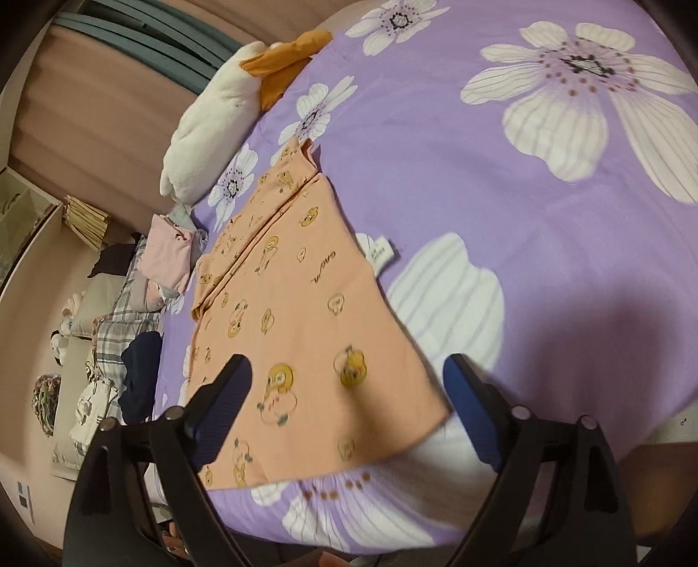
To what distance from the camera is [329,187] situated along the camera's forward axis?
241mm

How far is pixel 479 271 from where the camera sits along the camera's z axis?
114mm

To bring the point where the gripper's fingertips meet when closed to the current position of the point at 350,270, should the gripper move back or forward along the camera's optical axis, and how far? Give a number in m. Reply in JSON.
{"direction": "forward", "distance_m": 0.043}

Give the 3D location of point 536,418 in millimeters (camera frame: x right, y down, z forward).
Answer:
(59, 42, 61)

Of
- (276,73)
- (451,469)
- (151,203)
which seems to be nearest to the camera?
(451,469)

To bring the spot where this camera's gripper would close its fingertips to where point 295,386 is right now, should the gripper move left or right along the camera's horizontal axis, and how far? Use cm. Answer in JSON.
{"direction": "left", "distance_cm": 3.7}

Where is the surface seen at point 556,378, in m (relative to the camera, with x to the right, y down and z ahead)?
(0.078, 0.035, 0.074)

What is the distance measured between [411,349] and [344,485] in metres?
0.086

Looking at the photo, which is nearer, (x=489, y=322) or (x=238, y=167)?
(x=489, y=322)

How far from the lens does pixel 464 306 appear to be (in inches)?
4.49

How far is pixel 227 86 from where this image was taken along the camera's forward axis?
0.440 meters

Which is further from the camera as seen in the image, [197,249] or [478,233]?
[197,249]

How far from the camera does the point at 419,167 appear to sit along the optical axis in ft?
0.556

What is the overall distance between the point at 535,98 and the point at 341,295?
191 mm

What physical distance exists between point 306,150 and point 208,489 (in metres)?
0.420

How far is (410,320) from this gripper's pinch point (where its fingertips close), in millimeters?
35

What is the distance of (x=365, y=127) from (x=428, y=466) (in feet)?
0.975

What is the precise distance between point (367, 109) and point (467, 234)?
0.791ft

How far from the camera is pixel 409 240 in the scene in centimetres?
15.1

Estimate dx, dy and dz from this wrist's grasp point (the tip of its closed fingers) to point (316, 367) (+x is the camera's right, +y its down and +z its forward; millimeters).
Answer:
(-22, 15, 32)

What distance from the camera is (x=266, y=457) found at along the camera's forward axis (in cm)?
15.5

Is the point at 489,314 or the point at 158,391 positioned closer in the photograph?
the point at 489,314

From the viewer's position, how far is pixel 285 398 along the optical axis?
0.551ft

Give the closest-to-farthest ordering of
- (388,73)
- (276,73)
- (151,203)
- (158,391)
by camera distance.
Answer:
1. (388,73)
2. (276,73)
3. (158,391)
4. (151,203)

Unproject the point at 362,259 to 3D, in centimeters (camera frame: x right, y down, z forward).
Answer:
(0.8, -1.6, 16.8)

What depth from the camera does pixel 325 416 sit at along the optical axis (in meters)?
0.140

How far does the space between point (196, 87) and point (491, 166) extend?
1463 mm
